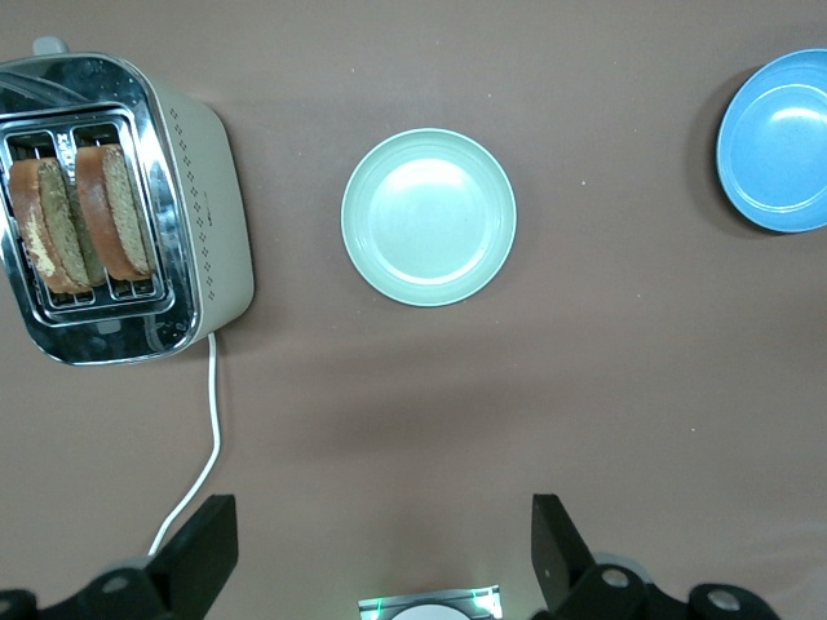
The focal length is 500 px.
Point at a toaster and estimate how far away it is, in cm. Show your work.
Location: (67, 102)
Opposite edges: (103, 55), (137, 360)
Size in pixels = √((137 − 103)² + (360 − 55)²) = 307 px
Real size ≈ 24.5 cm
Distance = focal length × real size ÷ size in pixels = 500 × 24.5 ÷ 307 = 39.9 cm
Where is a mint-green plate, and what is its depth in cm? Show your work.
Location: (429, 207)
Opposite edges: (429, 128), (429, 305)
Size in pixels = 305 − 128 = 177 px
Real size ≈ 19.9 cm
Distance = focal length × real size ÷ size in pixels = 500 × 19.9 ÷ 177 = 56.2 cm
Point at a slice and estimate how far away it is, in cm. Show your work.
Location: (116, 225)
Opposite edges: (91, 146), (132, 279)
Size in pixels = √((132 − 91)² + (279 − 146)²) = 139 px
Real size ≈ 10.2 cm
Distance = focal length × real size ÷ size in pixels = 500 × 10.2 ÷ 139 = 36.7 cm
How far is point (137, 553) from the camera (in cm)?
66.6
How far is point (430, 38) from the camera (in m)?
0.55
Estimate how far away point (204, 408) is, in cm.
62.9
